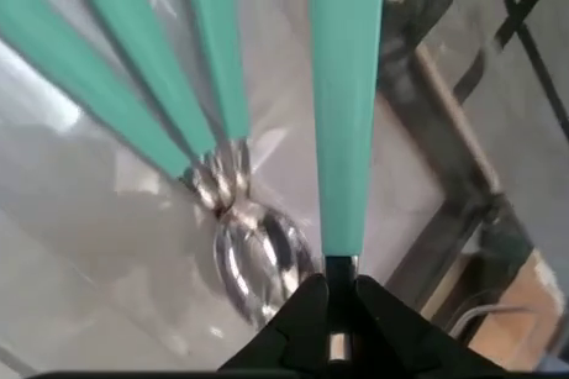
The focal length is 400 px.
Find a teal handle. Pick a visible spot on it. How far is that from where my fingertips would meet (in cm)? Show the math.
Where the fingertips would meet: pixel (339, 292), depth ≈ 10.9 cm
Teal handle: pixel (27, 24), depth ≈ 13.6 cm
Ahead = object depth − fingertip depth = 13.6 − 10.9 = 2.7 cm
Right of the fingertips ≈ -10.4 cm
Down from the fingertips ≈ -8.7 cm
Total distance = √(ahead² + right² + down²) = √(2.7² + (-10.4)² + (-8.7)²) = 13.8 cm
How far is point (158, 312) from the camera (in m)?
0.18
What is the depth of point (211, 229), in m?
0.19
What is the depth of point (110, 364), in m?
0.17
